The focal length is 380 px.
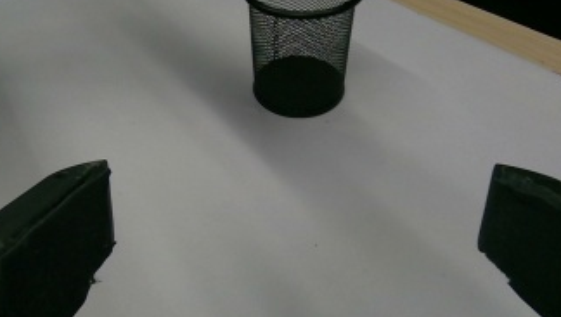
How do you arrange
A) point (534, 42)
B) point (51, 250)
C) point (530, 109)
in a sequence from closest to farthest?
point (51, 250) → point (530, 109) → point (534, 42)

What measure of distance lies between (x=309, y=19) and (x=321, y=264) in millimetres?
159

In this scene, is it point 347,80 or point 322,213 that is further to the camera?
point 347,80

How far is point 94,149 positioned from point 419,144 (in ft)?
0.863

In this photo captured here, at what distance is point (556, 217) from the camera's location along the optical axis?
0.244ft

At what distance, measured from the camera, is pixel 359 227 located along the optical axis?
0.256m

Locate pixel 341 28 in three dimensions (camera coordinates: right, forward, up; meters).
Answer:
(0.044, 0.268, 0.093)

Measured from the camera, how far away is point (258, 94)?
0.328m

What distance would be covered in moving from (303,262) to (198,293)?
0.068m

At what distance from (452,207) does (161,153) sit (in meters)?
0.219

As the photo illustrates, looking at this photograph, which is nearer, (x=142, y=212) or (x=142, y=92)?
(x=142, y=212)

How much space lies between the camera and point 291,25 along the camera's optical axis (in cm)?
25.4

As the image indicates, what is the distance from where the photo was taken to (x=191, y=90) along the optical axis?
345 millimetres

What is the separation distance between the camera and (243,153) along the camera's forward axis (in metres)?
0.297

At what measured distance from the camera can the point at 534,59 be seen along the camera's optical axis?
399mm

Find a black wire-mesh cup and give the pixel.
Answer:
(303, 38)

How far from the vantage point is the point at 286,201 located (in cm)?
26.9

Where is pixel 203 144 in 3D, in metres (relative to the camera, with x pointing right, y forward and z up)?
(-0.063, 0.304, 0.011)
